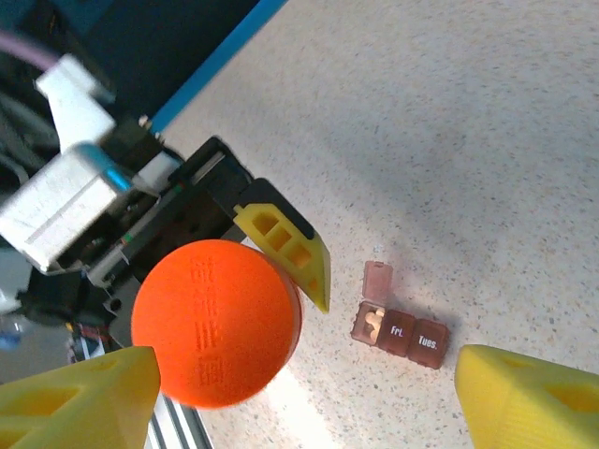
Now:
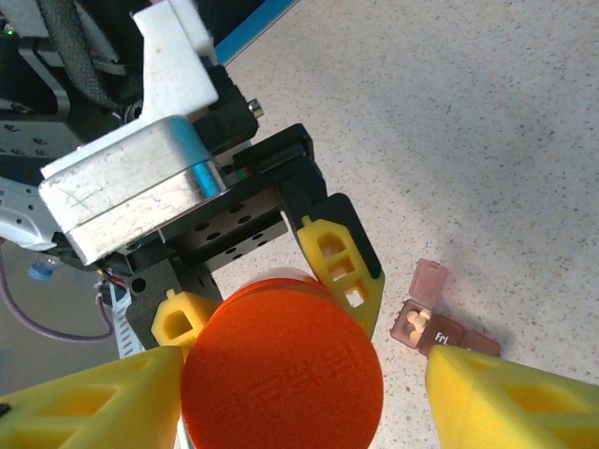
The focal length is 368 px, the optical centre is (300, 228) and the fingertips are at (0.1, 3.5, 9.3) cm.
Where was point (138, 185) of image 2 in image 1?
[64, 198]
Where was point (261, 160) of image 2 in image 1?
[192, 175]
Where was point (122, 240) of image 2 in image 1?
[62, 243]
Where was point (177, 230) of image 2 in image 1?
[135, 248]
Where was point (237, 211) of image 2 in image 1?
[183, 221]
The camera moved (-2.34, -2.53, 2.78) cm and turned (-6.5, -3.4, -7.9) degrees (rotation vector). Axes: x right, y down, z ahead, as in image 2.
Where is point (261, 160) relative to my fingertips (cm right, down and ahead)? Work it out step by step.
In image 1: (192, 175)
Lens distortion: small
Corrected for the turn = (192, 175) rotated by (6.5, 3.4, 7.9) degrees = (224, 120)
Parallax in y = 120 − 160 = -40 px
Pixels from centre = 120 − 228 = -108 px
Depth = (focal length × move down − pixels from centre × move ahead) / parallax = (368 × (-2.53) − (-108) × 2.78) / (-40) = (-931.04 − (-300.24)) / (-40) = -630.8 / (-40) = 15.8 cm
Right of the camera = (x − centre x) × depth / focal length = (261 − 300) × 15.8 / 368 = -1.7 cm
Down from the camera = (y − centre y) × depth / focal length = (160 − 228) × 15.8 / 368 = -2.9 cm
Offset = (right, down, depth) − fingertips = (-1.7, -2.9, 15.8) − (0.1, 3.5, 9.3) = (-1.8, -6.4, 6.5) cm
Would the fingertips close on that exact spot? no
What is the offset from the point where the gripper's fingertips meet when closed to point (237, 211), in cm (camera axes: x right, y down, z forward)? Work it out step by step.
In image 1: (183, 221)
Lens distortion: small
Corrected for the turn = (183, 221) rotated by (6.5, 3.4, 7.9) degrees = (210, 165)
Parallax in y = 165 − 211 = -46 px
Pixels from centre = 165 − 228 = -63 px
Depth = (focal length × move down − pixels from centre × move ahead) / parallax = (368 × (-2.53) − (-63) × 2.78) / (-46) = (-931.04 − (-175.14)) / (-46) = -755.9 / (-46) = 16.4 cm
Right of the camera = (x − centre x) × depth / focal length = (237 − 300) × 16.4 / 368 = -2.8 cm
Down from the camera = (y − centre y) × depth / focal length = (211 − 228) × 16.4 / 368 = -0.8 cm
Offset = (right, down, depth) − fingertips = (-2.8, -0.8, 16.4) − (0.1, 3.5, 9.3) = (-2.9, -4.3, 7.1) cm
Would the fingertips close on that exact spot? no
